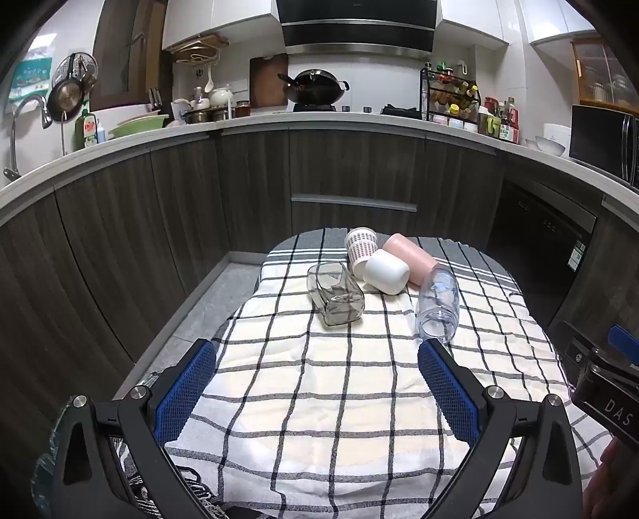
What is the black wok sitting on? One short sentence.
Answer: The black wok is on the stove on the counter.
Tell me which of the checked cloth seen at column 320, row 379 and point column 453, row 181 is more distant from the lens.
Answer: point column 453, row 181
Would you say point column 351, row 261 is behind the white cup seen at column 385, row 274, depth-wise, from the camera's view? Reply YES or NO.
Answer: YES
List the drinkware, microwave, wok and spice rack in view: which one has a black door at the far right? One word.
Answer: Microwave
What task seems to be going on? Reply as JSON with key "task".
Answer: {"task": "picking up or arranging cups"}
